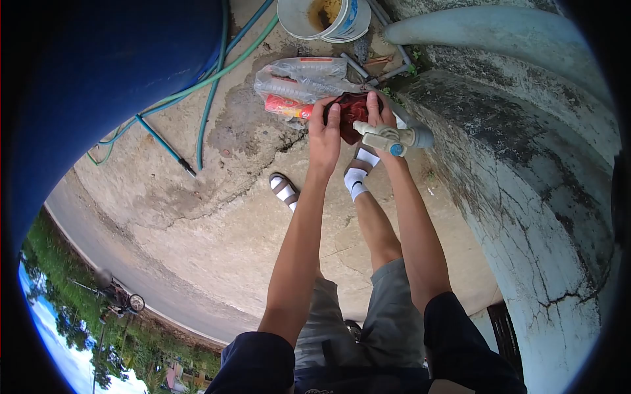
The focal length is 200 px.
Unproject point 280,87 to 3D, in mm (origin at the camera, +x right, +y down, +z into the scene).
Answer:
(-141, -415, 645)

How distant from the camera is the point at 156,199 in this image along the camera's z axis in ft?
3.634

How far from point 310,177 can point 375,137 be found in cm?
13.9

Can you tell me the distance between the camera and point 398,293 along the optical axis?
0.405 m

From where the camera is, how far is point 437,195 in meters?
0.897

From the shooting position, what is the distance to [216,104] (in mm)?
724

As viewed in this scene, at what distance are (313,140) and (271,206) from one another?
77.5cm

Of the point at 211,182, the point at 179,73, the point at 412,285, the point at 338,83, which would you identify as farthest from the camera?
the point at 211,182

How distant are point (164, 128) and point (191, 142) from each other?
18.6cm

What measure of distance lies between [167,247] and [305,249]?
1898mm

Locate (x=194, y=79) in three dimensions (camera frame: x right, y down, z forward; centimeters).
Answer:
(-51.5, -50.3, 60.1)

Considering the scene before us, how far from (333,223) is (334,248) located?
9.29 inches

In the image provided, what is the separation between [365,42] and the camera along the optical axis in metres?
0.554

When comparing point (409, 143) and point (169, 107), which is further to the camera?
point (169, 107)

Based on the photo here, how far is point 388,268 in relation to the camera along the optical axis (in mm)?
458

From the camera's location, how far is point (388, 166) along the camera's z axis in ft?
1.142

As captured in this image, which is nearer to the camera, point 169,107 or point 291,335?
point 291,335

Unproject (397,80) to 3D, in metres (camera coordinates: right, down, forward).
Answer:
(0.309, -0.475, 0.649)

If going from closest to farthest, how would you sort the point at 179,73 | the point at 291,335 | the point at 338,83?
the point at 291,335 < the point at 179,73 < the point at 338,83

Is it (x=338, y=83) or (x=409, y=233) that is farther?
(x=338, y=83)

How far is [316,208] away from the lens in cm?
32.4

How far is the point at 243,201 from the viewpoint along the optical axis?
3.439ft

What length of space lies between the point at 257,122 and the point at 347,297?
5.479 feet
